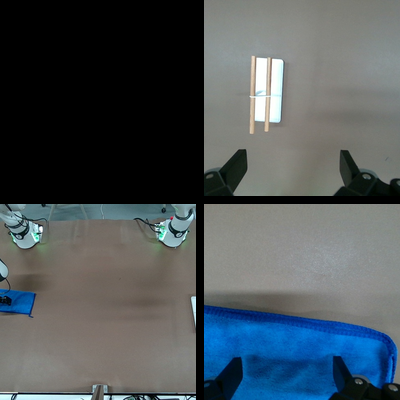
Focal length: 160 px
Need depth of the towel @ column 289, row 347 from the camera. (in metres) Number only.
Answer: 0.149
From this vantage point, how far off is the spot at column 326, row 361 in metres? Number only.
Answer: 0.153
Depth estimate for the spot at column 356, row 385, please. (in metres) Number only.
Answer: 0.102
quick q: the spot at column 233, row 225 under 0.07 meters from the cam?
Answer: No
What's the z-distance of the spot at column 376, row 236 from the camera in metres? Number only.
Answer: 0.140
